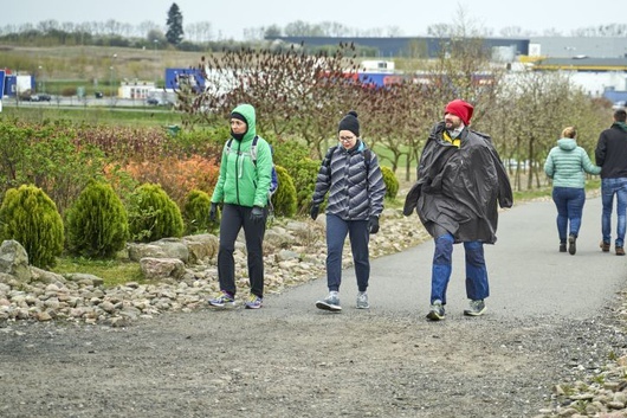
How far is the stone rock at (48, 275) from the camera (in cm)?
1214.8
